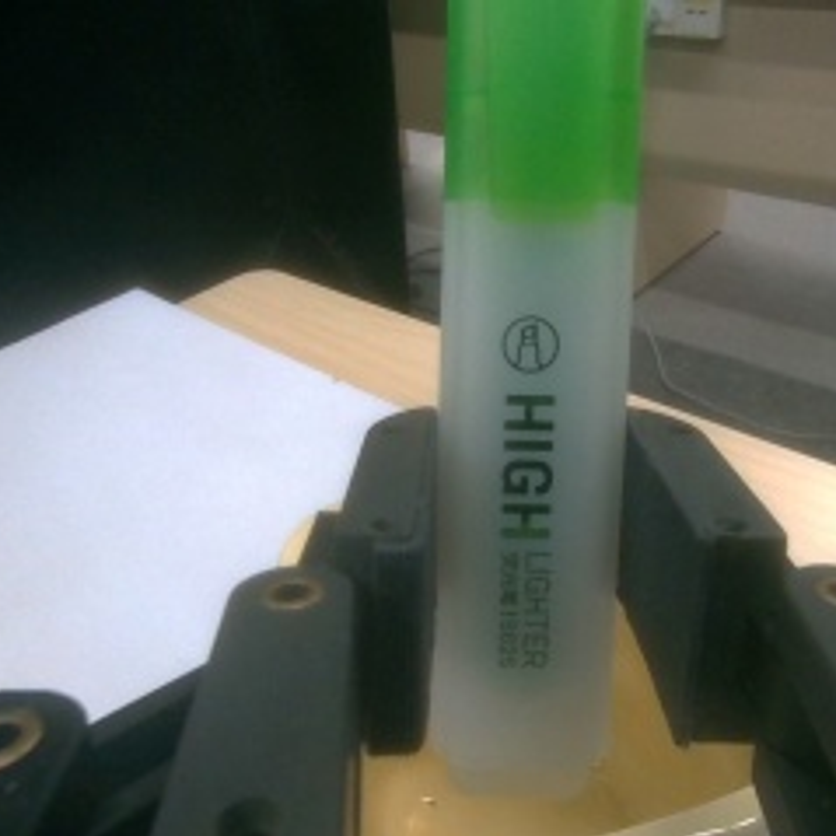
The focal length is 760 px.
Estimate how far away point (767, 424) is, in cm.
141.0
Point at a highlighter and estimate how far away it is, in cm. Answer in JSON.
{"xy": [540, 54], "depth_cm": 8.3}
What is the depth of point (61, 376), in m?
0.418
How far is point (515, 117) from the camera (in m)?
0.084
